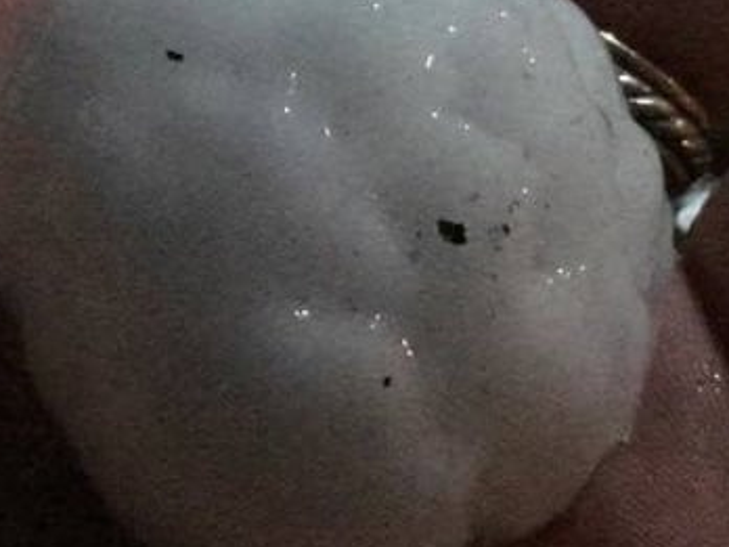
[request] distance from camera to the white ice ball near (321, 231) in millimeters? Reply in plain English.
[reply] The photo places the white ice ball near (321, 231) at a depth of 183 mm.
[request] Camera-to-gold ring near (665, 114) range in millimeters? Reply in plain English.
[reply] The depth of the gold ring near (665, 114) is 226 mm.
[request] What distance separates the gold ring near (665, 114) from the white ice ball near (321, 231) in millimeters? Reply in plain English.
[reply] The actual distance between the gold ring near (665, 114) and the white ice ball near (321, 231) is close to 53 mm.
